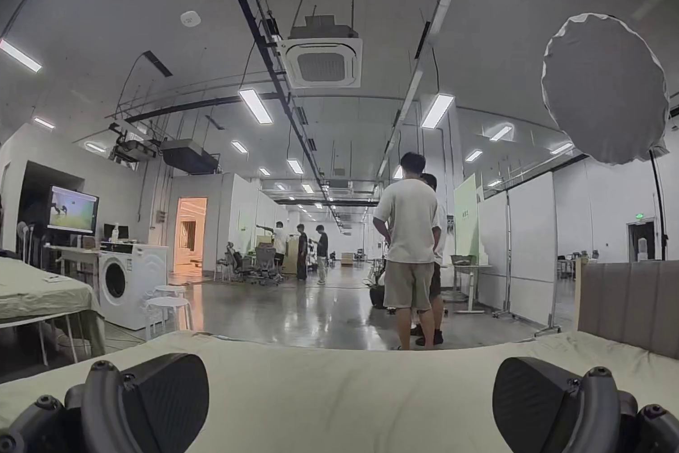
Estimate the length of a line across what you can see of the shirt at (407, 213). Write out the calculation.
Physical size ≈ 69.4 cm
Edges: (407, 178), (407, 262)
Size in the image = 262 − 178 = 84 px
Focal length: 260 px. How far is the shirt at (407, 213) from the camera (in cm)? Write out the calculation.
Distance from the camera = focal length × physical size ÷ size in the image = 260 × 69.4 ÷ 84 = 214.8 cm
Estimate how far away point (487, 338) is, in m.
2.291
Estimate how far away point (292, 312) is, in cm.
342.1
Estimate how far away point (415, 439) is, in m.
0.403
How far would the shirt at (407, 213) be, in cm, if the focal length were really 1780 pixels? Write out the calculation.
Distance from the camera = focal length × physical size ÷ size in the image = 1780 × 69.4 ÷ 84 = 1470.6 cm
